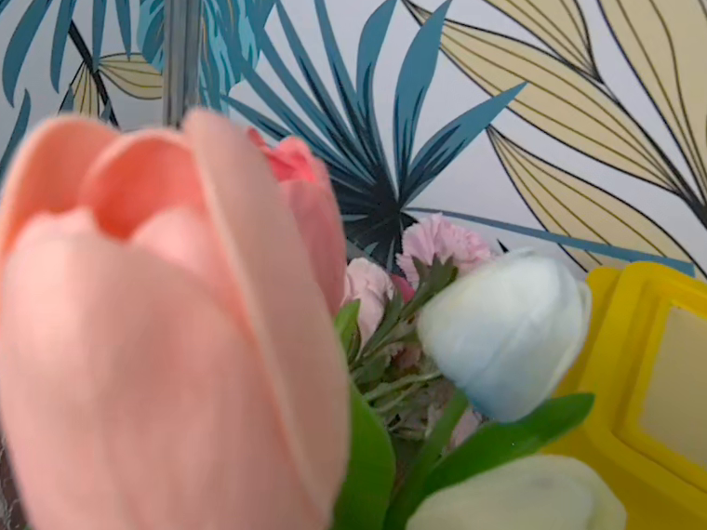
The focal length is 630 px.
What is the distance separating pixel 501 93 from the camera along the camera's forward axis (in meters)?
0.512

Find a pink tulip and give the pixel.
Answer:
(163,369)

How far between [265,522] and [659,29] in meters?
0.444

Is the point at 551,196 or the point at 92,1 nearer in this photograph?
the point at 551,196

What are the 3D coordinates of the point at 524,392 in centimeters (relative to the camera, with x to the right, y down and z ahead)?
(3.9, 2.8, 17.9)

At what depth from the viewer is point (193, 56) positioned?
71.5 centimetres

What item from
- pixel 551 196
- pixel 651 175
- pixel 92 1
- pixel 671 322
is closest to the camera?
pixel 671 322

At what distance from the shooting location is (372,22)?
550 mm

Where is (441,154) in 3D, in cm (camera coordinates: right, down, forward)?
(7.1, -9.1, 56.7)

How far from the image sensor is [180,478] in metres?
0.067

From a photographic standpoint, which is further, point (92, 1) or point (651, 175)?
point (92, 1)

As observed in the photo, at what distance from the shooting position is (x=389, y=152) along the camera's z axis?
0.602 metres

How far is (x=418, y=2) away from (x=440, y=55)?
1.75 inches

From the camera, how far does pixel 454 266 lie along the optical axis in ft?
1.473

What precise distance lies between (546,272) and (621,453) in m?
0.168

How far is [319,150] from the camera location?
65.7 cm

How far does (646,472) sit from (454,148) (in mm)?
296

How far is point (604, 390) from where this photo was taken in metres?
0.344
